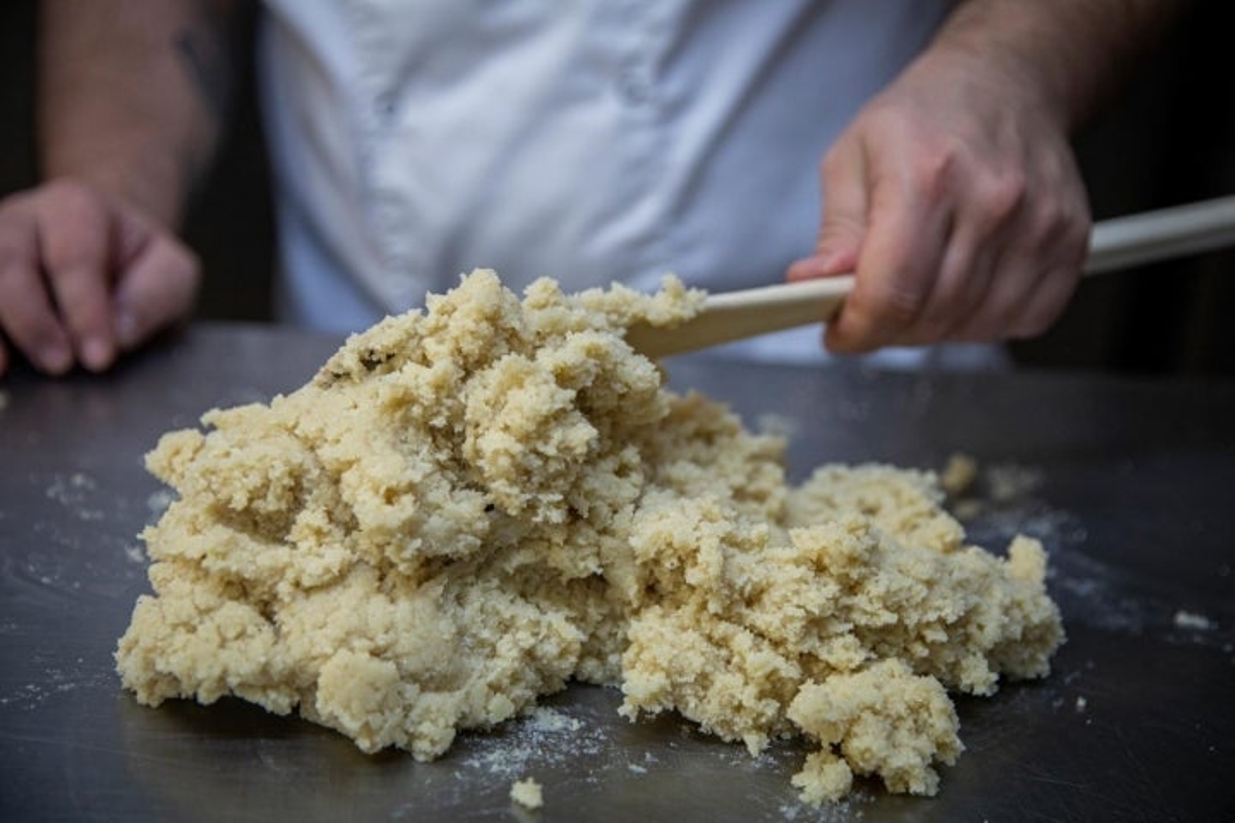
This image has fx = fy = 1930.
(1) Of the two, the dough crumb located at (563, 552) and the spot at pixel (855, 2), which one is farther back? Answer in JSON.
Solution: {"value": "spot at pixel (855, 2)"}
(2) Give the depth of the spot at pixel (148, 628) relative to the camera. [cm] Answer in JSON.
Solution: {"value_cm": 69.2}
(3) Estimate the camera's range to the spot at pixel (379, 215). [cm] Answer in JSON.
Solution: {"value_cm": 105.9}
